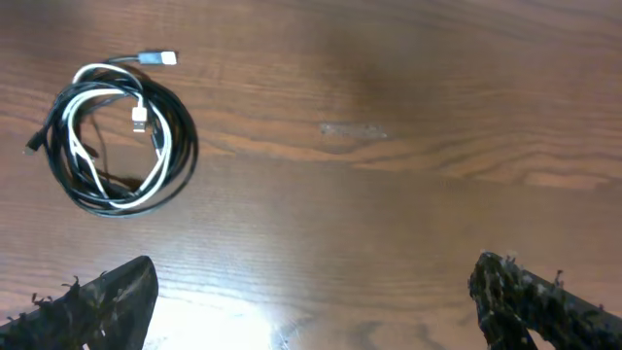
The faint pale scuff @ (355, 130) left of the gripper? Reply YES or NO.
NO
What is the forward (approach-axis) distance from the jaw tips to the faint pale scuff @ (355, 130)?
12.0 in
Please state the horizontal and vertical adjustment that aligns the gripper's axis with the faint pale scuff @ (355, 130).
2.2 in right; 1.7 in down
